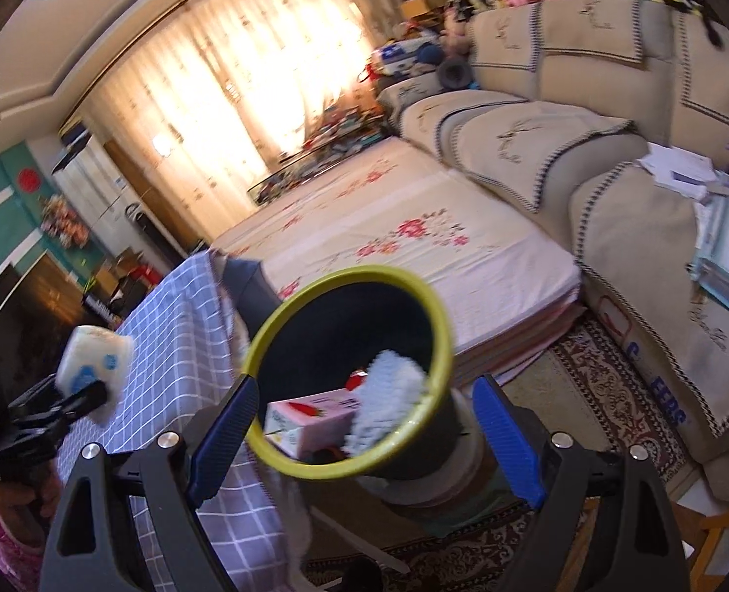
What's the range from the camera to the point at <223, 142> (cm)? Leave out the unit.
225.6

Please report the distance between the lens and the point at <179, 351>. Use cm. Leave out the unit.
32.3

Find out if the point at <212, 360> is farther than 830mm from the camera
no

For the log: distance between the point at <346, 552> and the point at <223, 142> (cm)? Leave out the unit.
293.1

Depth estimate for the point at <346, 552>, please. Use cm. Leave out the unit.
63.4

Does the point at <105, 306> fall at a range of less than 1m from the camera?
no

